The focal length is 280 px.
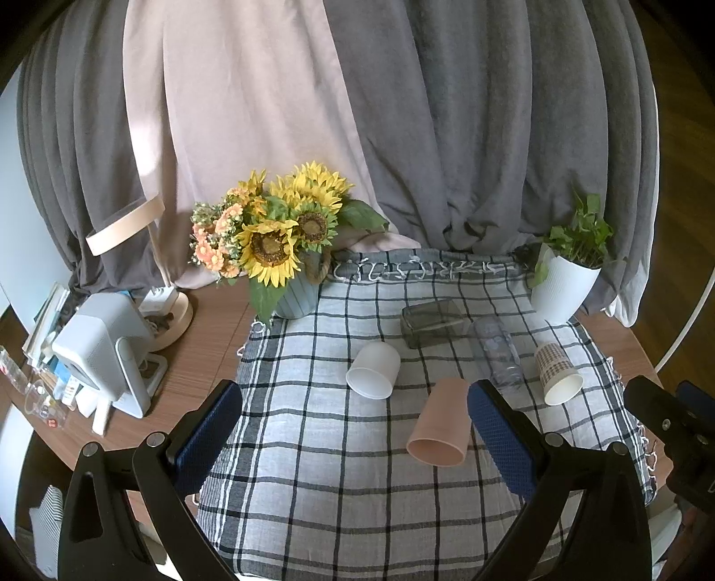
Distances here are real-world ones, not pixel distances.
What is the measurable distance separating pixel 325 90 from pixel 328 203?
240 millimetres

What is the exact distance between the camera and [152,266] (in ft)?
2.059

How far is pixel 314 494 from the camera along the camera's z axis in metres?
0.283

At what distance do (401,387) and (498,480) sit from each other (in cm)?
20.5

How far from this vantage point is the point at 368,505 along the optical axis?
27.0 cm

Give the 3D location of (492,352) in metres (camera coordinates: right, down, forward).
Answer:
(0.243, 0.086, 0.436)

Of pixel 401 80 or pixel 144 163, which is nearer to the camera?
pixel 401 80

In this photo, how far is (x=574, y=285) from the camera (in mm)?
393

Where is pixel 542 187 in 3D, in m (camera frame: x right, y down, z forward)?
(0.417, -0.259, 0.465)

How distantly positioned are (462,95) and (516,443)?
0.523 metres

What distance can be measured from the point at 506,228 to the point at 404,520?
55.9 centimetres

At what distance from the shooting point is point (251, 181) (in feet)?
1.247

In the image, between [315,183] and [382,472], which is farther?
[315,183]

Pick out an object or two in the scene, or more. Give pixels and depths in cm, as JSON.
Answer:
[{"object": "checked cloth", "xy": [313, 469], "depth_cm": 30.9}, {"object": "pink cup", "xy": [440, 423], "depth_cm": 28.7}]

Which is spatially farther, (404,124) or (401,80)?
(404,124)

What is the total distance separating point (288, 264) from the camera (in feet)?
1.177

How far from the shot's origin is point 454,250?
2.005 feet

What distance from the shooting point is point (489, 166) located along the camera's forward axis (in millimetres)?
440
